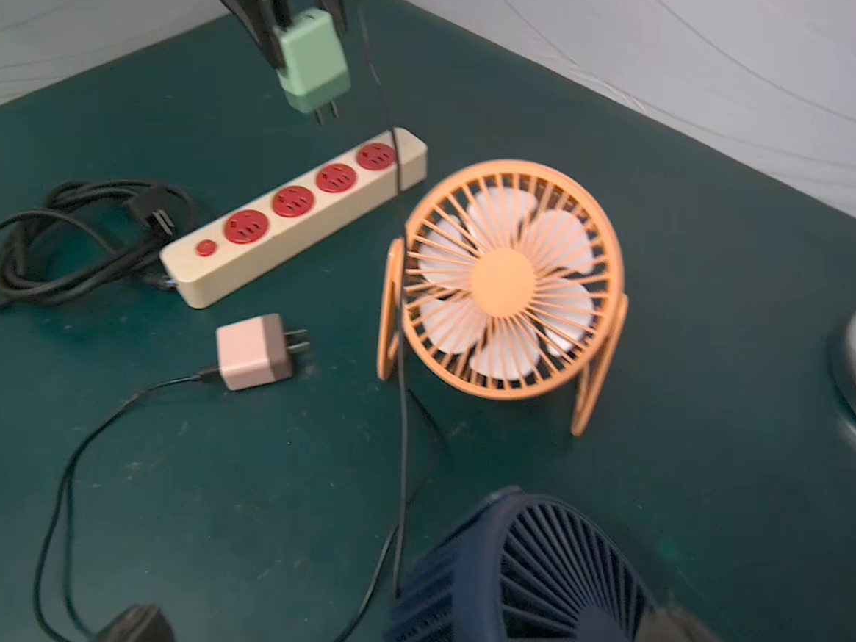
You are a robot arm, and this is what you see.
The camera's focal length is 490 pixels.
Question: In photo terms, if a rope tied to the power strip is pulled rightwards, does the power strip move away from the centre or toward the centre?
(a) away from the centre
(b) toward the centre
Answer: b

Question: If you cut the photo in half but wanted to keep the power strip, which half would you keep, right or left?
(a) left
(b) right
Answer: a

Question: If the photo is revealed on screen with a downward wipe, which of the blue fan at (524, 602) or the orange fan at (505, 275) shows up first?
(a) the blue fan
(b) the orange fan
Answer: b

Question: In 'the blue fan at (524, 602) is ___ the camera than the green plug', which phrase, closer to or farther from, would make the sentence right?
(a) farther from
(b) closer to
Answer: b

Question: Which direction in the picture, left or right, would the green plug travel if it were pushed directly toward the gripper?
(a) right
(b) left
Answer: a

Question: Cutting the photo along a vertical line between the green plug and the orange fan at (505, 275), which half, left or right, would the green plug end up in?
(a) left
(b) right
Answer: a

